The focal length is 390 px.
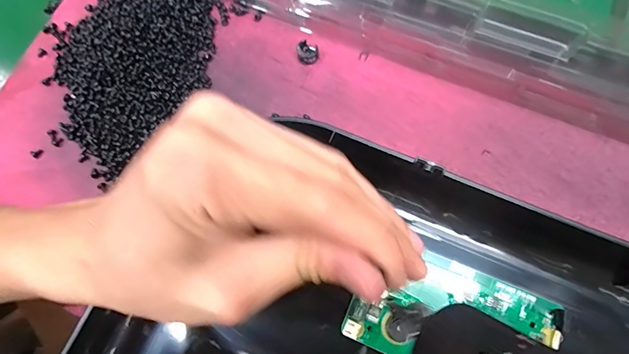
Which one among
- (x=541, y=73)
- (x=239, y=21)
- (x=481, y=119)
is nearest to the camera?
(x=541, y=73)

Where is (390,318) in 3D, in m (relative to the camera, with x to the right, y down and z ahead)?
(0.040, 0.075, 0.206)

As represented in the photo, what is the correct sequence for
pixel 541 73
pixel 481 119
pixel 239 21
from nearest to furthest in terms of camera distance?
pixel 541 73, pixel 481 119, pixel 239 21

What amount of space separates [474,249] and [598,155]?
0.105 m

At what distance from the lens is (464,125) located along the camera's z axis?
0.250 m

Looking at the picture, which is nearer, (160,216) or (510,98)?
(160,216)

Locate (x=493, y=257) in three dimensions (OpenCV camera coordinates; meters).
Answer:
(0.100, 0.045, 0.218)

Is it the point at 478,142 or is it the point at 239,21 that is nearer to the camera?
the point at 478,142

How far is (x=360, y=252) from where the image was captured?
120 mm

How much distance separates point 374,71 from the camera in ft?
0.871

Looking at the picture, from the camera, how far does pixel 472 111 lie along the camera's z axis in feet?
0.828

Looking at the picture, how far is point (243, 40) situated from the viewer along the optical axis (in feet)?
0.905

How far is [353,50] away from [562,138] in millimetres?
146

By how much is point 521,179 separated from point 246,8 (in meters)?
0.220

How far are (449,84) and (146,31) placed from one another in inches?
8.08

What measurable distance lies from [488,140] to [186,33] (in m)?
0.215

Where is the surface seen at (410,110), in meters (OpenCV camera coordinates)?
(0.063, -0.044, 0.255)

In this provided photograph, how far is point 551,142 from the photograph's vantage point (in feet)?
0.809

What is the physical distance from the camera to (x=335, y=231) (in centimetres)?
11.7

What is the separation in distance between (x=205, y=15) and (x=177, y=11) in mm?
19

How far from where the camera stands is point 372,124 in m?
0.253

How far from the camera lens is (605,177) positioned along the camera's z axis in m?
0.240

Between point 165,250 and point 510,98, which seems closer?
point 165,250
